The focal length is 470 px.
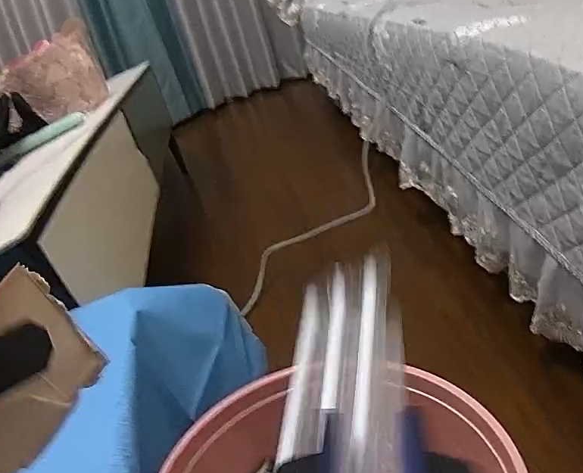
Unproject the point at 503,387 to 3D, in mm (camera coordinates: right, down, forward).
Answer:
(283, 200, 555)

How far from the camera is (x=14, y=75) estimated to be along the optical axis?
2.662 ft

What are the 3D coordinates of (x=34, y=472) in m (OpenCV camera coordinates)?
(-0.204, 0.165, 0.281)

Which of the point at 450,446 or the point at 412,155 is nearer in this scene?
the point at 450,446

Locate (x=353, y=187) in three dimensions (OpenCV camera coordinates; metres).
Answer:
(0.151, -0.122, 1.138)

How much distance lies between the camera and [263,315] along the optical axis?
841 mm

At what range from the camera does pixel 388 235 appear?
0.924 meters

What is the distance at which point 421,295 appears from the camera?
756 mm

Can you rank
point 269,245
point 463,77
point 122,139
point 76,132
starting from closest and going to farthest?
point 463,77
point 76,132
point 122,139
point 269,245

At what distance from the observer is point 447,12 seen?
0.693 meters

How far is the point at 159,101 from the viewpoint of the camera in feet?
4.457

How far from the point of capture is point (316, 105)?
5.855ft

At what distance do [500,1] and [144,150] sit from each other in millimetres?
790

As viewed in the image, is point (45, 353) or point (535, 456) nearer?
point (45, 353)

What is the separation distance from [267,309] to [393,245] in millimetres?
272

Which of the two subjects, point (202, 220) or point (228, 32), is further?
point (228, 32)

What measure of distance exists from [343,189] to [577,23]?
28.60 inches

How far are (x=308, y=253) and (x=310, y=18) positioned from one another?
860 mm

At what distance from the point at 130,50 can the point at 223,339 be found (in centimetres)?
185.9

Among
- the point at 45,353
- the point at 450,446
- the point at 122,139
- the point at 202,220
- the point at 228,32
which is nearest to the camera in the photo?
the point at 45,353

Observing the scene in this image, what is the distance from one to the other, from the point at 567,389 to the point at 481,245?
0.244m

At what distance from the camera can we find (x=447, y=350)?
643mm

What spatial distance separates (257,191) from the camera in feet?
4.209
